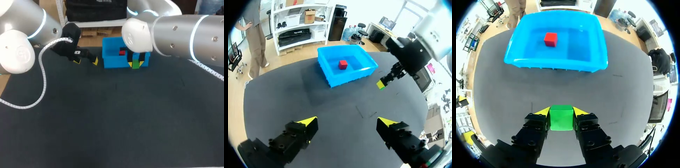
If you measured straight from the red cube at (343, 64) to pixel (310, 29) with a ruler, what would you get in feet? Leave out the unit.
5.4

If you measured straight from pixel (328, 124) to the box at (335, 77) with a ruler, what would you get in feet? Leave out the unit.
0.5

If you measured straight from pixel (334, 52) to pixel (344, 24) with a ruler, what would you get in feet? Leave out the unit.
5.7

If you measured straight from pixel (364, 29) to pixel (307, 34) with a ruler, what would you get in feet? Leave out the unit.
5.8

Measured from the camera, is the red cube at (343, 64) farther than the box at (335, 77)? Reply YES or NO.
YES

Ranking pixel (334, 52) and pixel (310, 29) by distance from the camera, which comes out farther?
pixel (310, 29)

